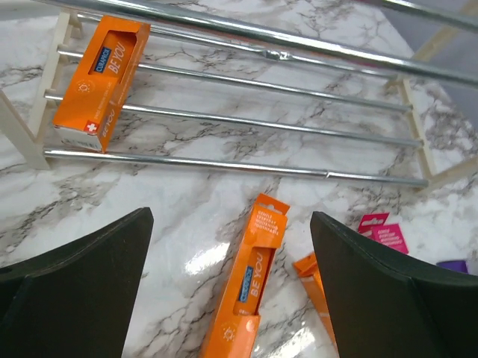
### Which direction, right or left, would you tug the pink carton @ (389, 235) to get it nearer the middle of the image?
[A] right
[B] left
B

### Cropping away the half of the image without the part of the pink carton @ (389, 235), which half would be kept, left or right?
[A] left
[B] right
B

